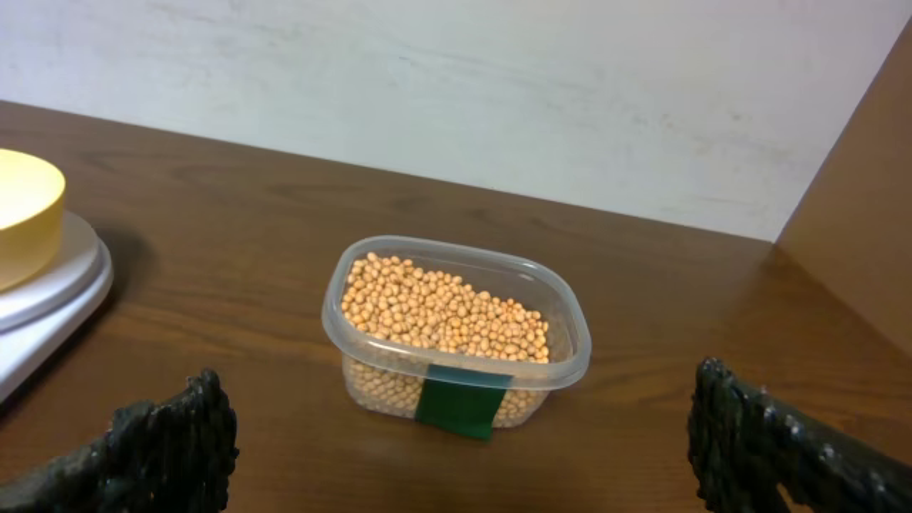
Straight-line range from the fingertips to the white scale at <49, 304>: 28.8 cm.
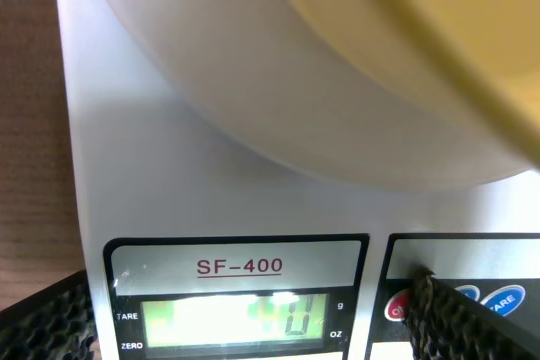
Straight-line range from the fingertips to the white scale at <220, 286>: 1.4 cm.
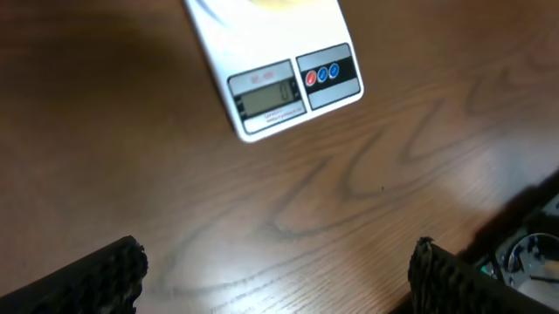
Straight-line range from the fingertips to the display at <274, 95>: 20.0 cm.
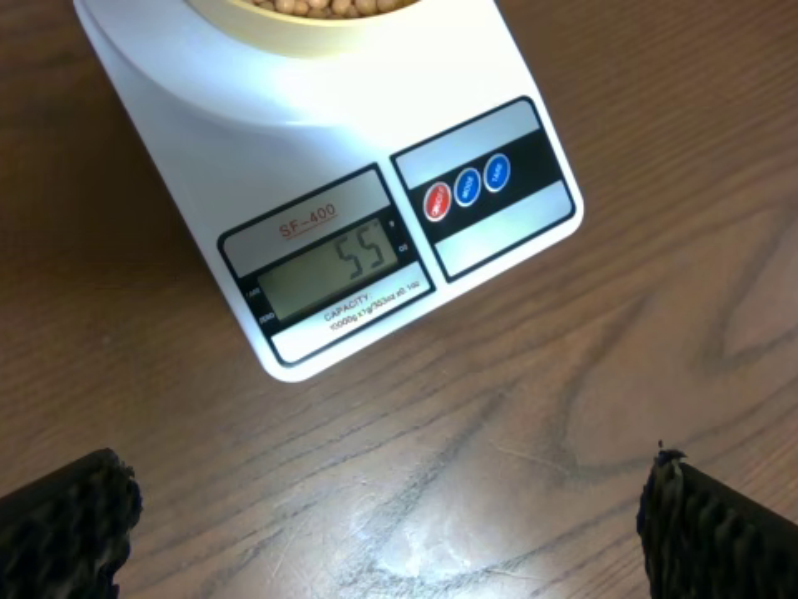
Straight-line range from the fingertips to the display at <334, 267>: 12.2 cm.
